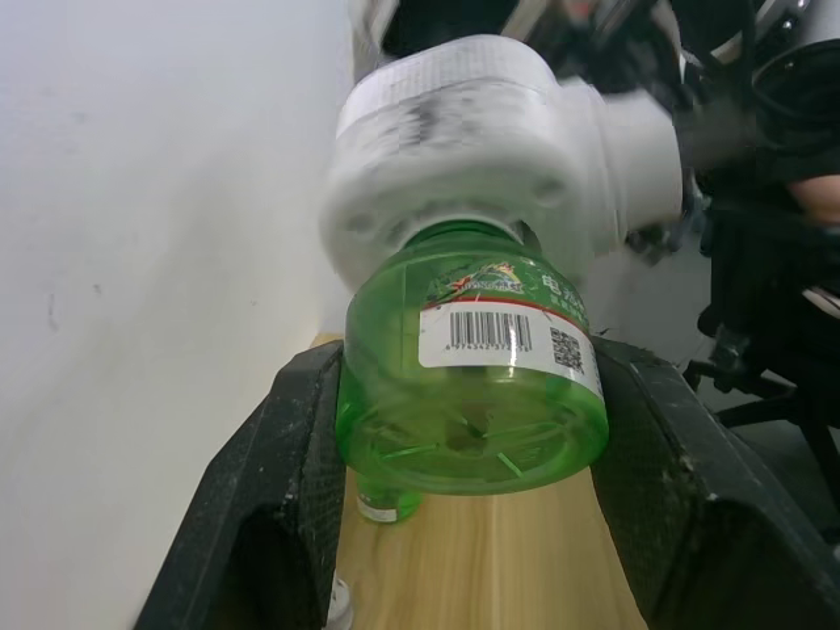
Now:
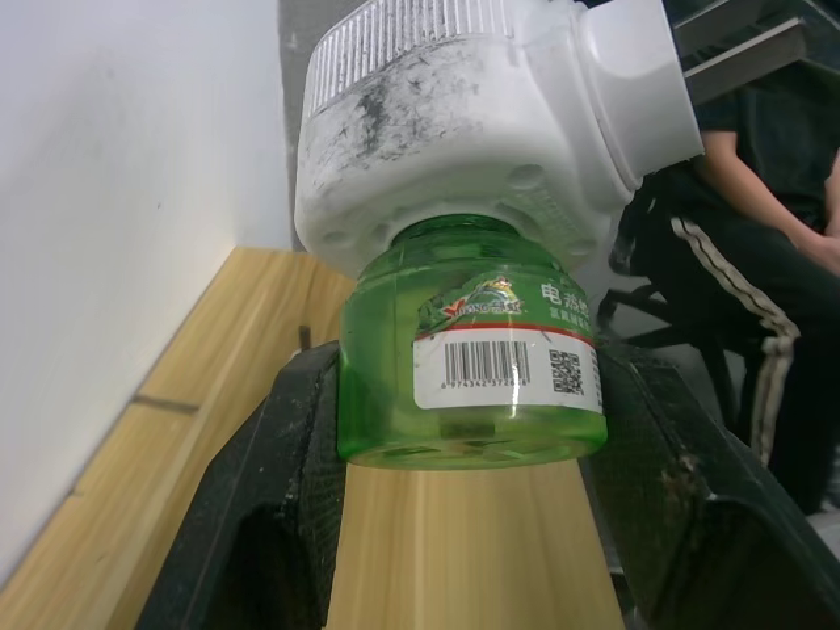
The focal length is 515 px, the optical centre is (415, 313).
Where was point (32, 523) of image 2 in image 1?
[141, 590]
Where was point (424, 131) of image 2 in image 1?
moved
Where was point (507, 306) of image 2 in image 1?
moved
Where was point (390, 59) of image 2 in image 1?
moved
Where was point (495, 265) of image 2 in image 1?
moved
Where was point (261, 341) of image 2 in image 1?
hidden
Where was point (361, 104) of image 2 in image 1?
moved
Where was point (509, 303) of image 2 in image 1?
moved
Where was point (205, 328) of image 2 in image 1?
hidden
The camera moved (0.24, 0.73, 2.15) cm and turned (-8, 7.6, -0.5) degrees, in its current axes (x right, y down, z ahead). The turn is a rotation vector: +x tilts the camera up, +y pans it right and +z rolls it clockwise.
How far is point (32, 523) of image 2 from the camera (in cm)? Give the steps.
Same point in image 1: (141, 590)
Lens distortion: small
Without the rotation = (141, 590) rotated by (8, -7.6, 0.5) degrees = (66, 519)
Parallax in x = 66 - 32 = 34 px
Pixels from centre = 66 - 415 = -349 px
Depth = (focal length * move right - pixels from centre * move ahead) / parallax = (515 * 0.24 - (-349) * 2.15) / 34 = (123.6 - (-750.35)) / 34 = 873.95 / 34 = 25.7 cm
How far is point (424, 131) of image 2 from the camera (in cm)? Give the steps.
Same point in image 1: it moved, so can't triangulate
Estimated depth: about 7.6 cm
